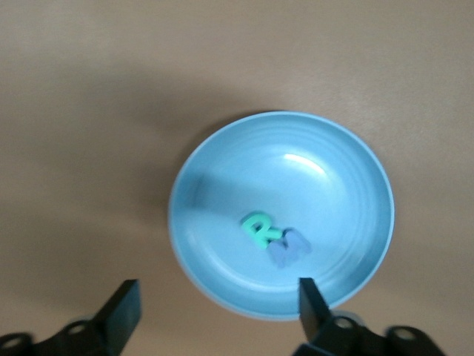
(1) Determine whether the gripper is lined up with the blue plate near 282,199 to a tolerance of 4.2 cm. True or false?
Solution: false
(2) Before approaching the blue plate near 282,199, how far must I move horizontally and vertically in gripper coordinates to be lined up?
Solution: 5.3 cm right, 2.8 cm up
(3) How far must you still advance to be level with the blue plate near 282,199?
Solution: about 10.8 cm
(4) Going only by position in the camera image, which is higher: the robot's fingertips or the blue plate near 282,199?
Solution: the blue plate near 282,199
